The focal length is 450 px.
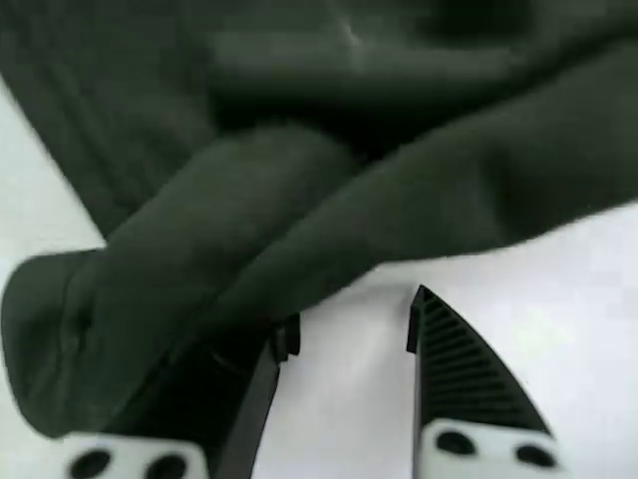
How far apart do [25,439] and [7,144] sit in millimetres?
100

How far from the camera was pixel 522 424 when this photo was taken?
0.260ft

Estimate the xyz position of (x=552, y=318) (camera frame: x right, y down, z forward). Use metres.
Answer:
(0.069, 0.023, 0.133)

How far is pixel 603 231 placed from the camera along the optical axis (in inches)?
4.89

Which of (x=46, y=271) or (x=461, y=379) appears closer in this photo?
(x=461, y=379)

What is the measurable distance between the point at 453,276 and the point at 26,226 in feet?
0.404

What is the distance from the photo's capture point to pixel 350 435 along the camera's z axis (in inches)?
5.82

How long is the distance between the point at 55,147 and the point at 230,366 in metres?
0.078

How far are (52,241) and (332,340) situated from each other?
8.6cm

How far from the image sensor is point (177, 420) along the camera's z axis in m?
0.082

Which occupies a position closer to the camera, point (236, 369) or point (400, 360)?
point (236, 369)

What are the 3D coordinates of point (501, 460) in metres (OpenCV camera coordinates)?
(0.029, 0.035, 0.071)

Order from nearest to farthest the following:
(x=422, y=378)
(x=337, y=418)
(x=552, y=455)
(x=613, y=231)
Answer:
(x=552, y=455) < (x=422, y=378) < (x=613, y=231) < (x=337, y=418)

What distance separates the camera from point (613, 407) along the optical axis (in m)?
0.140

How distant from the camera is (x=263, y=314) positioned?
0.120 m

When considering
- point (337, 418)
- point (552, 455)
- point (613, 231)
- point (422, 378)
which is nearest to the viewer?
point (552, 455)

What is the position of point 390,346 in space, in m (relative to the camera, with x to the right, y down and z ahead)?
(0.022, 0.033, 0.138)

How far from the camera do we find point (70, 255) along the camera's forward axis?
129 mm

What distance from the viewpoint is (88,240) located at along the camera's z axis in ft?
0.423

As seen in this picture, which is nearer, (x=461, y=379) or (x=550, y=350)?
(x=461, y=379)

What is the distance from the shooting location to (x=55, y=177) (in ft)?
0.409
